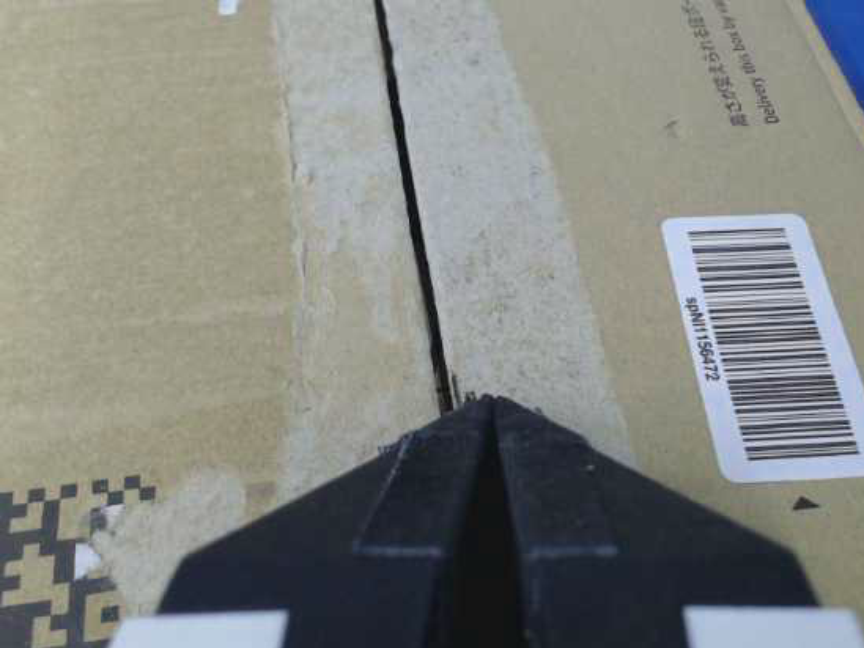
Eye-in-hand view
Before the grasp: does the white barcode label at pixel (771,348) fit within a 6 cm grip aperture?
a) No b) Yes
b)
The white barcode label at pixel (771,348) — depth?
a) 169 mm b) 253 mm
a)
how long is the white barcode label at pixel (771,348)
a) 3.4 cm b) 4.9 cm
b)
